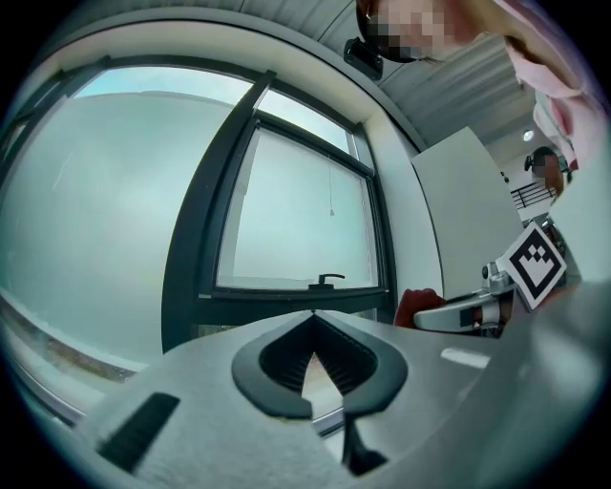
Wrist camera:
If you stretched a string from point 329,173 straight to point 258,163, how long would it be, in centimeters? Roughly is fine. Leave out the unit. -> 45
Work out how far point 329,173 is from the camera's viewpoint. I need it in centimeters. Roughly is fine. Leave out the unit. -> 85
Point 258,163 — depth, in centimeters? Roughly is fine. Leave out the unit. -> 60
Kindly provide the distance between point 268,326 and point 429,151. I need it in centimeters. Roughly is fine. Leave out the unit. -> 109
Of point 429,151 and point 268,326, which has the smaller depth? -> point 268,326
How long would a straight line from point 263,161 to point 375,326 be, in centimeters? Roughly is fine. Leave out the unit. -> 74
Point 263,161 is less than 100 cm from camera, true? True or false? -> True
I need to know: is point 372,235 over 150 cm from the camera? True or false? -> False
